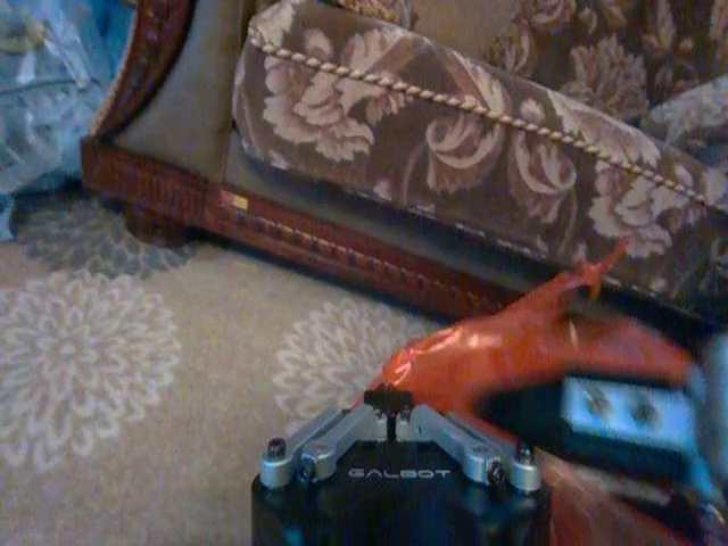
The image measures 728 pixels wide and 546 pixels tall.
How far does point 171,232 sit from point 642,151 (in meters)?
0.97

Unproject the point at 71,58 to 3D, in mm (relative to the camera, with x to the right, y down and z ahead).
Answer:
(-594, -325, 733)

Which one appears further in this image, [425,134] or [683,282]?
[683,282]

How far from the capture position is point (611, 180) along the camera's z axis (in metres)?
0.68

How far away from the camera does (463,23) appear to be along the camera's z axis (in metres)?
1.32

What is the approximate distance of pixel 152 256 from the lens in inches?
31.56

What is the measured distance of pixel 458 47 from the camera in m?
1.32

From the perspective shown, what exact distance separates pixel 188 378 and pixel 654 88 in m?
1.49

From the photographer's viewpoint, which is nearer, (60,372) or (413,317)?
(60,372)

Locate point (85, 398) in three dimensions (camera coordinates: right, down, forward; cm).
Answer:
(-43.4, 14.0, 56.2)

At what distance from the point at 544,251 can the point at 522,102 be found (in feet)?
0.70

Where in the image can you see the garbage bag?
(512, 347)

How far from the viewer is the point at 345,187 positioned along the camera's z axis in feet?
2.23

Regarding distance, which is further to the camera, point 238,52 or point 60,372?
point 238,52

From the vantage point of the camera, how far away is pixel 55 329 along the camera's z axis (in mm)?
620

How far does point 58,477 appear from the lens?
0.49 m

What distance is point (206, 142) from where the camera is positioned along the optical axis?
0.72 metres

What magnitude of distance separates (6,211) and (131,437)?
0.46 m
